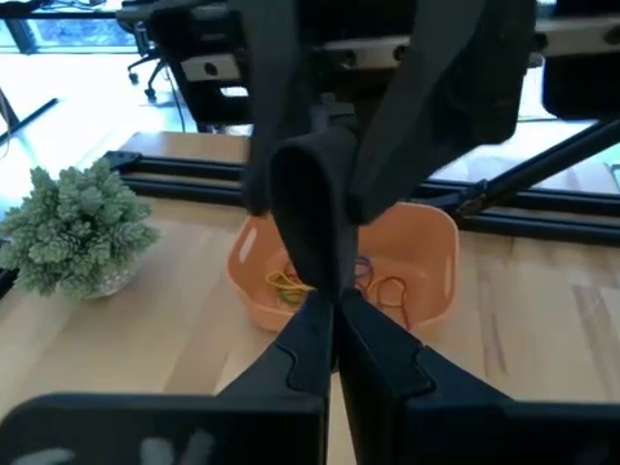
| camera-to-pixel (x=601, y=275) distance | 18.0 inches. |
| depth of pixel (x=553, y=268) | 18.4 inches. |
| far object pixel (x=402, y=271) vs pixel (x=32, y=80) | Pixel (x=32, y=80). |
